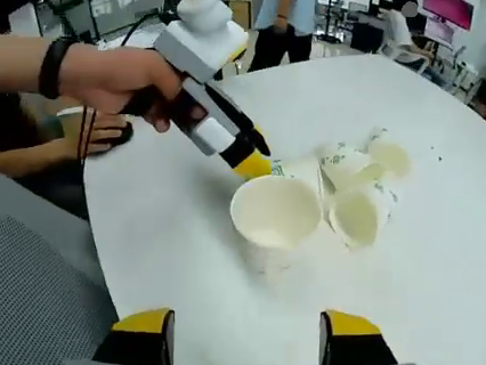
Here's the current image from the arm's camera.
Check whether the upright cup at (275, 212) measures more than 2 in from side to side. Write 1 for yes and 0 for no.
1
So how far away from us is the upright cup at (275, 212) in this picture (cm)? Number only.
21.3
